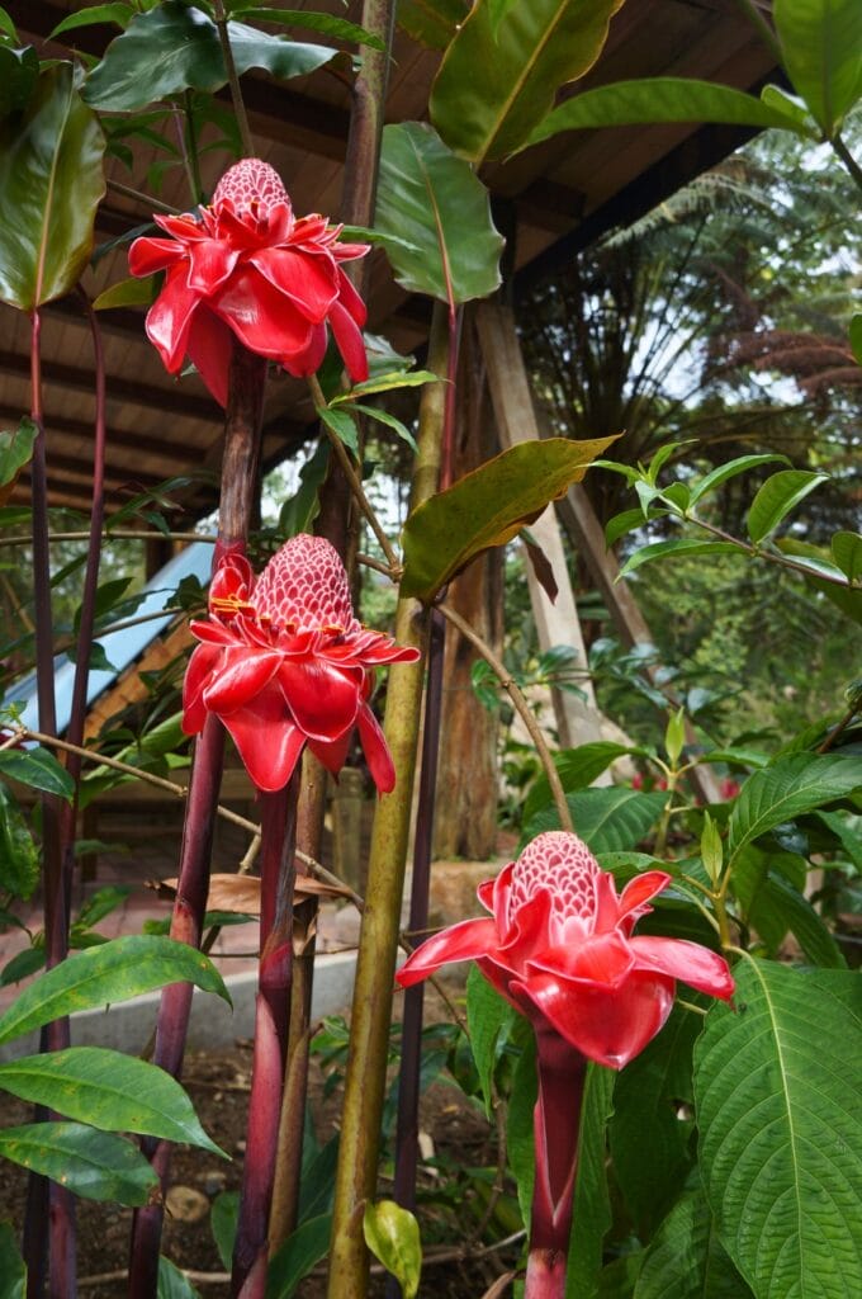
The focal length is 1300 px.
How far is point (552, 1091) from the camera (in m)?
0.580
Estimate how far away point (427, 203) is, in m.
1.132
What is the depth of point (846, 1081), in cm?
79.4
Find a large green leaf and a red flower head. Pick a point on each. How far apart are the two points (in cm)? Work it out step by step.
Large green leaf: at (657, 105), depth ≈ 102.5 cm
Red flower head: at (577, 952), depth ≈ 57.1 cm
Gap across the image ≈ 57.3 cm
Depth gap = 102.5 − 57.1 = 45.4 cm
Straight-line distance = √(gap across the image² + depth gap²) = √(57.3² + 45.4²) = 73.1 cm
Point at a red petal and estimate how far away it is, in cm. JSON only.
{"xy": [602, 1012], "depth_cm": 56.0}
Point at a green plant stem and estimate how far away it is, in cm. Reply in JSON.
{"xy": [519, 709], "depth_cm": 80.0}
